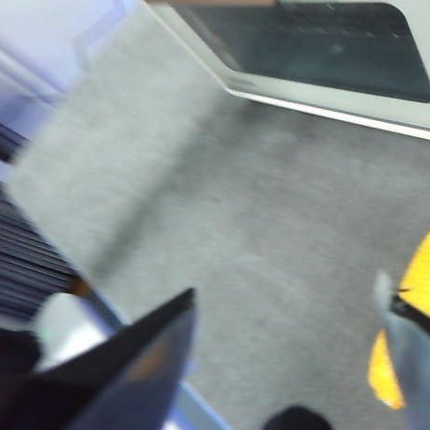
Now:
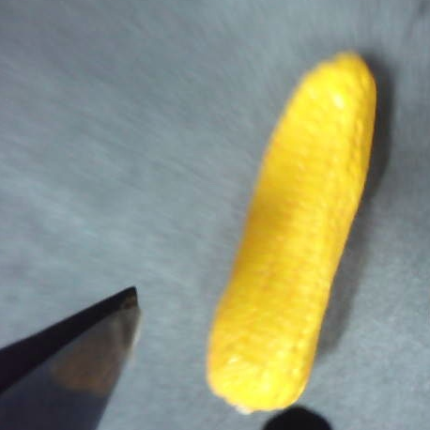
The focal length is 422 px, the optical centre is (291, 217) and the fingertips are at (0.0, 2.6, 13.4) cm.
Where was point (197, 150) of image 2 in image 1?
[374, 260]
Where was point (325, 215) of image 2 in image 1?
out of view
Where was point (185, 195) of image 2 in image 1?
[364, 285]
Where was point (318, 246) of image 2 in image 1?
out of view
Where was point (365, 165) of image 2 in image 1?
out of view
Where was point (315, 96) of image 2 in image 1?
out of view
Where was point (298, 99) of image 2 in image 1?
out of view
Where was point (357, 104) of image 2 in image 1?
out of view
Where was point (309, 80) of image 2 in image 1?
out of view
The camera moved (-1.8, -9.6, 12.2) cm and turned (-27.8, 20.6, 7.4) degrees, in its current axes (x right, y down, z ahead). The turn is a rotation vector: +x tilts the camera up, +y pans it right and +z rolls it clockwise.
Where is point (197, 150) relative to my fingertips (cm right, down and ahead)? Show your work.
Same point in image 1: (374, 260)
Lens distortion: small
With the camera's turn undone = (374, 260) rotated by (27.8, -20.6, -7.4) degrees = (209, 43)
Parallax in y = 43 - 150 = -107 px
Pixels from centre = 43 - 217 = -174 px
Depth = (focal length * move down - pixels from centre * move ahead) / parallax = (422 * (-9.6) - (-174) * 12.2) / (-107) = (-4051.2 - (-2122.8)) / (-107) = -1928.4 / (-107) = 18.0 cm
Right of the camera = (x - centre x) * depth / focal length = (197 - 291) * 18.0 / 422 = -4.0 cm
Down from the camera = (y - centre y) * depth / focal length = (150 - 217) * 18.0 / 422 = -2.9 cm
From the fingertips = (right, down, depth) - fingertips = (-4.0, -2.9, 18.0) - (0.0, 2.6, 13.4) = (-4.0, -5.5, 4.6) cm
Between the fingers? no
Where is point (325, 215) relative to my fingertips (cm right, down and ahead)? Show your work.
Same point in image 1: out of view, so can't triangulate
Depth ~ 14.8 cm
Right of the camera = (x - centre x) * depth / focal length = (325 - 291) * 14.8 / 422 = 1.2 cm
Down from the camera = (y - centre y) * depth / focal length = (215 - 217) * 14.8 / 422 = -0.1 cm
From the fingertips = (right, down, depth) - fingertips = (1.2, -0.1, 14.8) - (0.0, 2.6, 13.4) = (1.2, -2.7, 1.4) cm
Between the fingers? no
